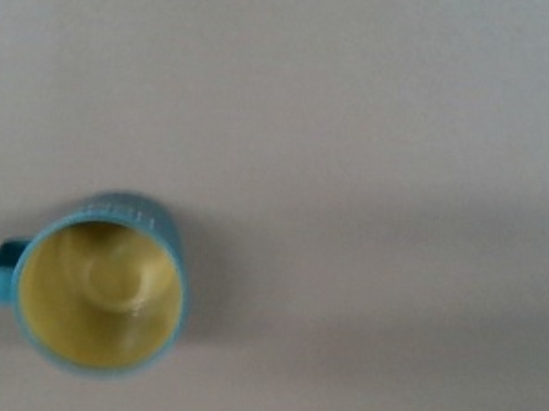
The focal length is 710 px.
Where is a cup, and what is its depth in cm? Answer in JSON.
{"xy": [96, 287], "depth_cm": 43.8}
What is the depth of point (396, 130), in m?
0.424
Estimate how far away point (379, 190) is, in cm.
43.1
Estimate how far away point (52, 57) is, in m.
0.410
